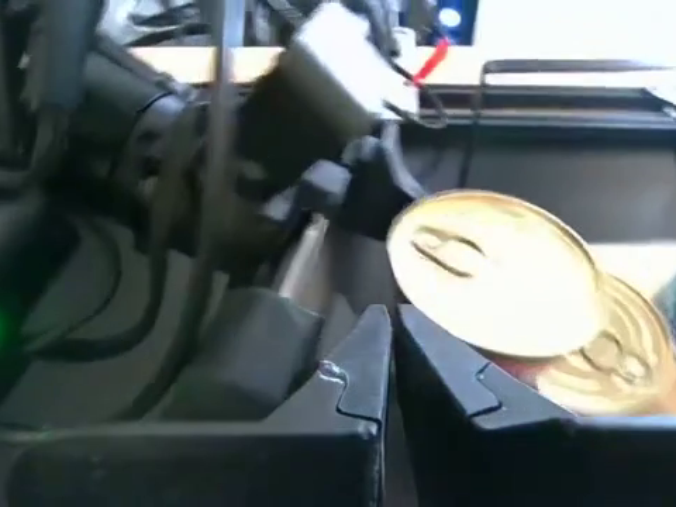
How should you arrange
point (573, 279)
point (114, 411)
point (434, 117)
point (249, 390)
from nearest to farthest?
point (249, 390)
point (573, 279)
point (114, 411)
point (434, 117)

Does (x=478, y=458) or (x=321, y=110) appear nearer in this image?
(x=478, y=458)

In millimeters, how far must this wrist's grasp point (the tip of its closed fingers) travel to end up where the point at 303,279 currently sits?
64

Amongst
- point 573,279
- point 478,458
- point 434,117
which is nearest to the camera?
point 478,458

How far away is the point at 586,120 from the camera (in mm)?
450

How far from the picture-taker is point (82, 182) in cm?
16.3

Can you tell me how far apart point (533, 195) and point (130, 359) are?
0.356 meters

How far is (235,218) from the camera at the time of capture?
0.165 meters

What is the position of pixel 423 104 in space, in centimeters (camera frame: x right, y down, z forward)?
(8.8, -15.4, 47.1)

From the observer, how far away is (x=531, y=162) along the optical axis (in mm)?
436

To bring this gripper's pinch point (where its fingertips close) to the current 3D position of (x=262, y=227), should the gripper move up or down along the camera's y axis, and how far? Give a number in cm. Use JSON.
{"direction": "up", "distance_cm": 2.7}

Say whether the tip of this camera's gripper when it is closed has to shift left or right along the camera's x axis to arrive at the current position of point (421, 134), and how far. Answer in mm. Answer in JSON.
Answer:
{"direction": "right", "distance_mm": 72}

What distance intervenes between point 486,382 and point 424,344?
1.6 cm

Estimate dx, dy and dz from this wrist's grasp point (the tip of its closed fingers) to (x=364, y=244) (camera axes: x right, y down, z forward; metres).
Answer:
(0.007, -0.026, 0.275)

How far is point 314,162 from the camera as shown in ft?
0.501

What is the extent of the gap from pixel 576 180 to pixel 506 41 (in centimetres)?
24.5

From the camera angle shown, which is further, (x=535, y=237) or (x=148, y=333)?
(x=148, y=333)

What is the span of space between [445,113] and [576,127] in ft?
0.425

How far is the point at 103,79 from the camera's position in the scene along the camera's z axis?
0.523 ft

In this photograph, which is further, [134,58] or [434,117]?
[434,117]

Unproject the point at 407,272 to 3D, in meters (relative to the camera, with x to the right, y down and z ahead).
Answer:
(0.027, 0.007, 0.179)

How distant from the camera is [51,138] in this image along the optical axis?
140 mm

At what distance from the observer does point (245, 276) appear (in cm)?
17.6

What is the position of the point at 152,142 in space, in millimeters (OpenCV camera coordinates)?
(-64, -38, 160)

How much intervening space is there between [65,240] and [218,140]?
0.224 ft

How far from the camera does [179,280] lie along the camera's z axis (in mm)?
369

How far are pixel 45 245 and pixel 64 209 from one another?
0.046 ft
